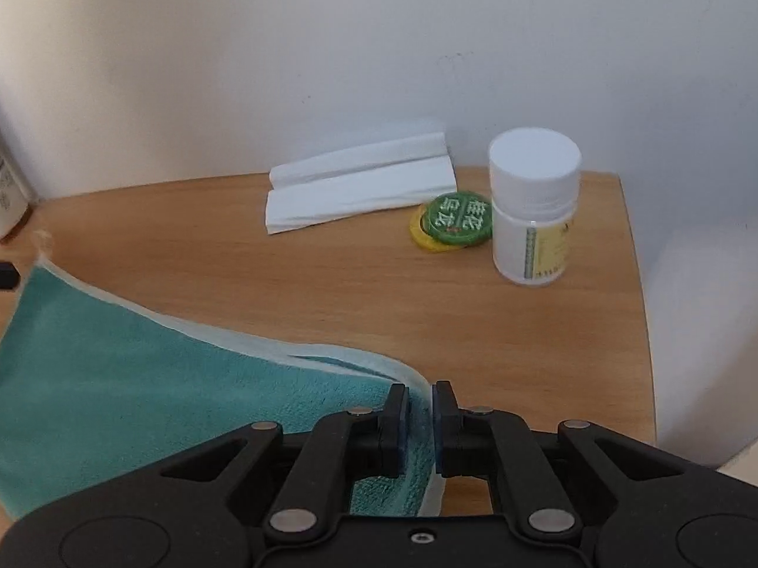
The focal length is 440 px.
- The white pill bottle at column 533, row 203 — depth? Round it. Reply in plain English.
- In this image, the depth of the white pill bottle at column 533, row 203 is roughly 16 cm.
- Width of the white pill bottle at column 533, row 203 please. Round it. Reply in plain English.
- The physical width of the white pill bottle at column 533, row 203 comes out to 4 cm.
